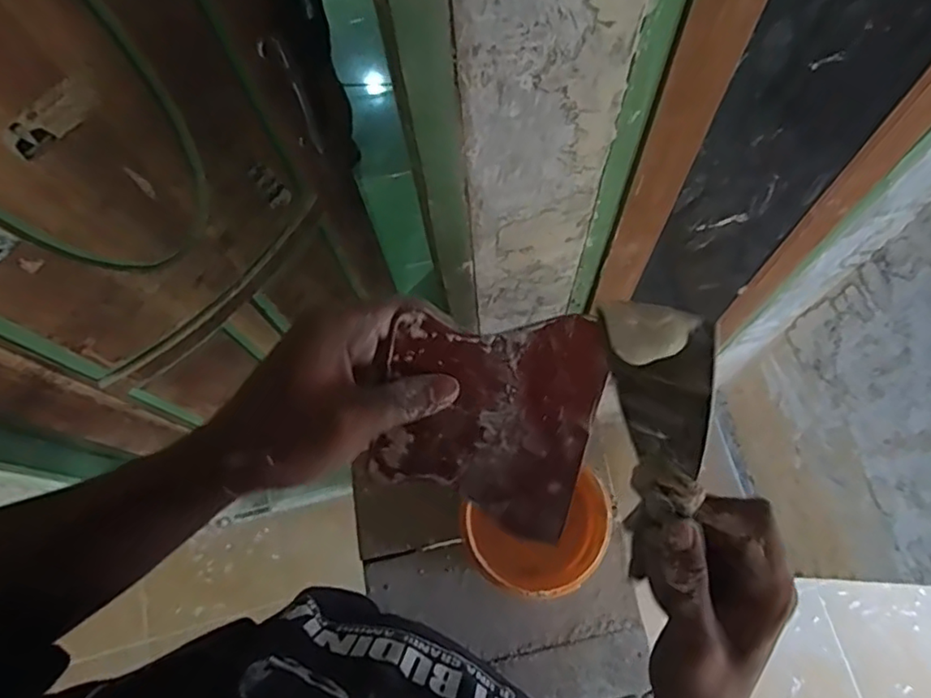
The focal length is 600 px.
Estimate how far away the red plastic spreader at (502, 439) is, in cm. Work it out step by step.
Edges: (371, 374), (608, 374)
True span ≈ 11.4 cm
Apparent span = 608 - 371 = 237 px
Depth = focal length * true span / apparent span = 600 * 11.4 / 237 = 28.9 cm
